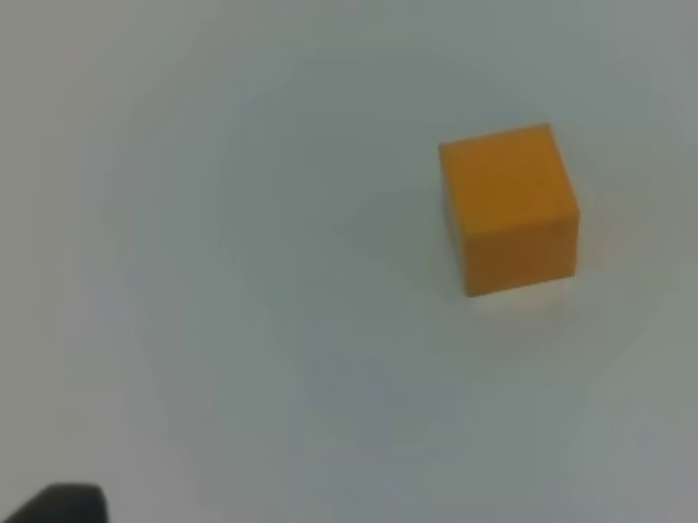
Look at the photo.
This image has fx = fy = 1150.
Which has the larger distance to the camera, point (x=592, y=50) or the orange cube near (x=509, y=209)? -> Measured from the camera, the farther of point (x=592, y=50) and the orange cube near (x=509, y=209) is point (x=592, y=50).
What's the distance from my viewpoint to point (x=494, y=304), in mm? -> Relative to the camera, point (x=494, y=304) sits at a depth of 394 millimetres.
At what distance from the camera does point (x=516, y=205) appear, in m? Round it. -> The range from the camera to point (x=516, y=205) is 0.37 metres.
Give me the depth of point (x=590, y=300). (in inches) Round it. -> From the viewpoint of this photo, point (x=590, y=300) is 15 inches away.
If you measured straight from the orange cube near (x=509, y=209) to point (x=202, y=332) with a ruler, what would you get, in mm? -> The actual distance between the orange cube near (x=509, y=209) and point (x=202, y=332) is close to 115 millimetres.
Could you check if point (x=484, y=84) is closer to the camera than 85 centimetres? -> Yes
